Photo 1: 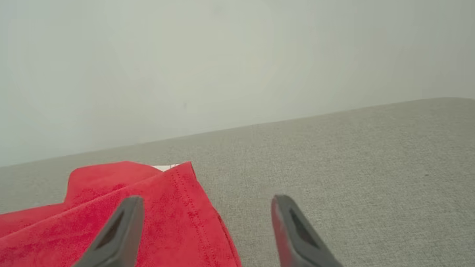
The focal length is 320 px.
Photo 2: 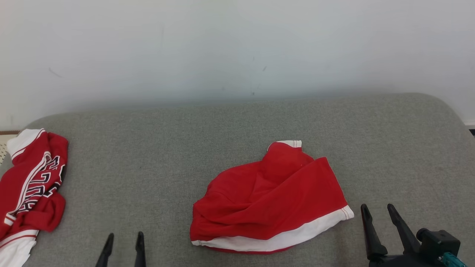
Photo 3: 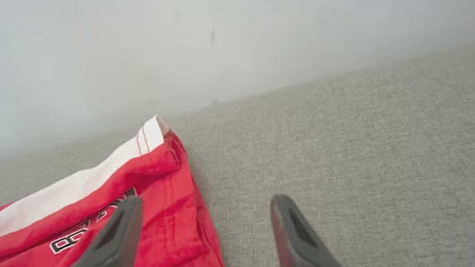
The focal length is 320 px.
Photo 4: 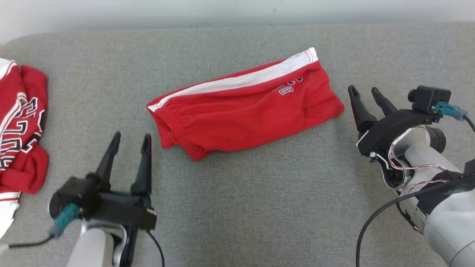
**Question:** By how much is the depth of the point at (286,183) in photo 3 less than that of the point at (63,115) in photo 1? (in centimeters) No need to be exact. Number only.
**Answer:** 44

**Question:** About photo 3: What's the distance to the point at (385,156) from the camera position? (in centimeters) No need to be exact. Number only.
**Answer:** 18

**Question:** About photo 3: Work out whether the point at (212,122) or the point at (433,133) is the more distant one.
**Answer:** point at (212,122)

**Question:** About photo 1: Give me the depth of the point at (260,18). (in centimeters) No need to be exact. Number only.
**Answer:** 56

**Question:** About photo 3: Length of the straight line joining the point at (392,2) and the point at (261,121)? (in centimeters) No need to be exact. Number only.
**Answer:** 22

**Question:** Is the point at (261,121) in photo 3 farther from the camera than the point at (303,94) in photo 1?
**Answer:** No

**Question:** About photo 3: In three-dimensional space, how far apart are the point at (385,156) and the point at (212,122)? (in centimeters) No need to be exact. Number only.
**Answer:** 13

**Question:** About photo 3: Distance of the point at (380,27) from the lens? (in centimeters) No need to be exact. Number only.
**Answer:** 37

